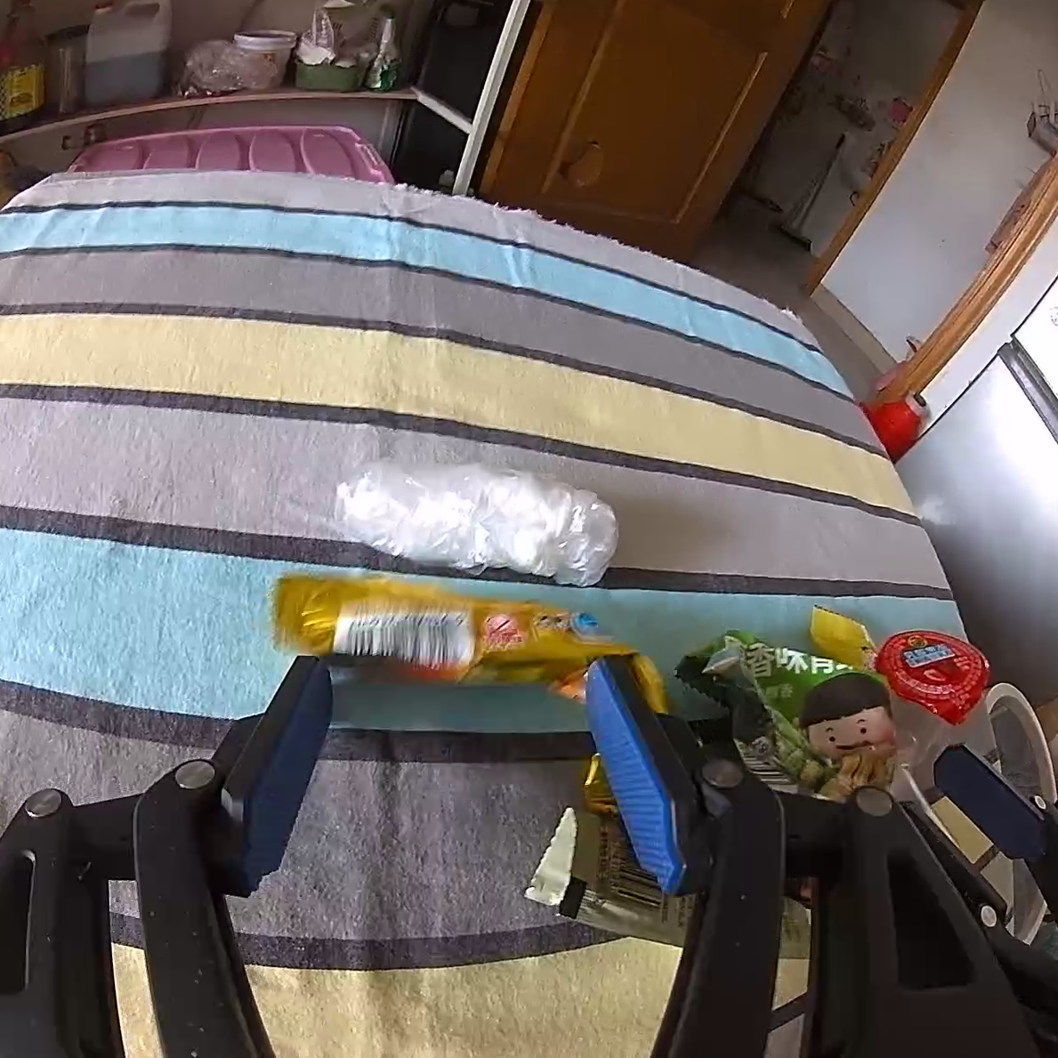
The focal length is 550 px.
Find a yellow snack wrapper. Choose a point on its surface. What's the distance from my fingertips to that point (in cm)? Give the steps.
Where the fingertips would meet: at (461, 666), depth ~ 13.1 cm
Yellow snack wrapper: at (436, 633), depth ~ 11.7 cm
Forward = object depth - fingertip depth = 11.7 - 13.1 = -1.4 cm
Right of the fingertips ~ -0.6 cm
Down from the fingertips ~ -1.1 cm
Distance = sqrt(forward**2 + right**2 + down**2) = sqrt((-1.4)**2 + (-0.6)**2 + (-1.1)**2) = 1.9 cm
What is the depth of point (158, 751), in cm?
10.6
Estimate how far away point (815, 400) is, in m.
0.287
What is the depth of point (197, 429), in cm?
15.8
